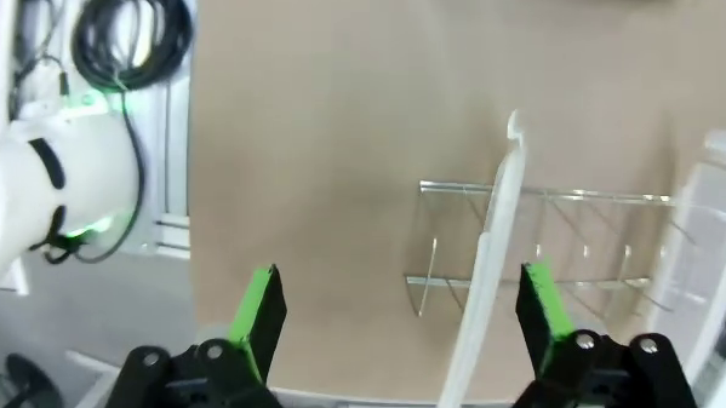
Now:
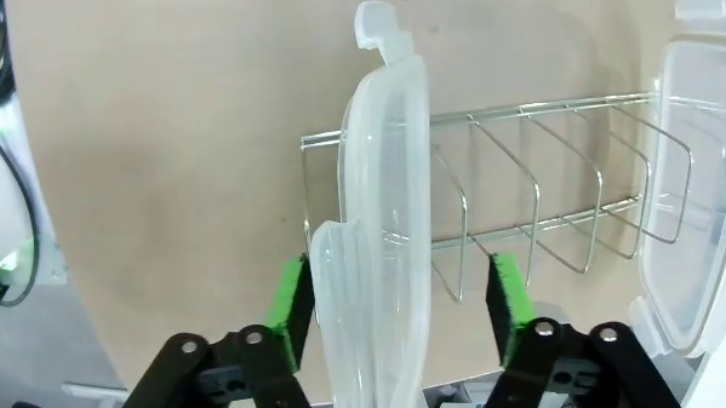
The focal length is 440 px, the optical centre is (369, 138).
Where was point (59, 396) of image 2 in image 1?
[61, 360]
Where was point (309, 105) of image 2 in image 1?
[435, 161]
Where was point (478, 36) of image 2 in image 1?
[562, 135]
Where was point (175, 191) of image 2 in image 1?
[313, 202]
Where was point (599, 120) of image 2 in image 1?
[635, 213]
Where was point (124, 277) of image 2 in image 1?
[242, 260]
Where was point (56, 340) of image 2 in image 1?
[74, 306]
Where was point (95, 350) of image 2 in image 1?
[110, 325]
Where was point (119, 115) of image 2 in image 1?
[284, 133]
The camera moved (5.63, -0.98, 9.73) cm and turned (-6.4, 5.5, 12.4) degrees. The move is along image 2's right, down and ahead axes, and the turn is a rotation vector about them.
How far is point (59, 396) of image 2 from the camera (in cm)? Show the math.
Same point in image 1: (61, 360)
Lens distortion: too large to triangulate
Estimated depth: about 131.1 cm
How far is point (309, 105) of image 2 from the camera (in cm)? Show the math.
Same point in image 1: (435, 161)
Lens distortion: small
Without the rotation = (435, 161) rotated by (6.4, -5.5, -12.4) degrees = (391, 102)
Shift in x = 391 - 309 = 82 px
Pixels from centre = 391 - 369 = 22 px
Depth = (focal length * move right - pixels from centre * move ahead) / shift = (440 * 5.63 - 22 * 9.73) / 82 = (2477.2 - 214.06) / 82 = 2263.14 / 82 = 27.6 cm
